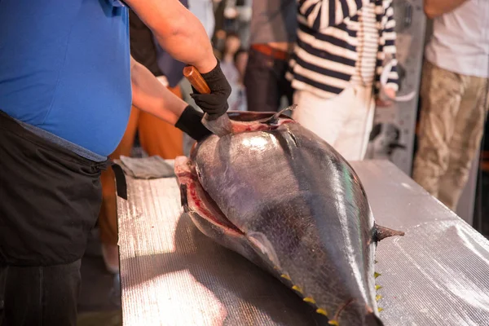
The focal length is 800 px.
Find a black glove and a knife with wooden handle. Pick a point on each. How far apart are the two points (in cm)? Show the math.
Black glove: pixel (215, 94), depth ≈ 256.0 cm
Knife with wooden handle: pixel (204, 88), depth ≈ 254.7 cm
Difference in the image plane ≈ 4.1 cm
Depth difference = 256.0 − 254.7 = 1.3 cm
Distance = √(difference in the image plane² + depth difference²) = √(4.1² + 1.3²) = 4.3 cm
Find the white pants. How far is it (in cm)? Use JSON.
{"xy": [339, 118], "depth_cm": 380.9}
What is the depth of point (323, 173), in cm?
240.4
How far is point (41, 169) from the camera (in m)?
2.463
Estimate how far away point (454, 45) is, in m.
4.009
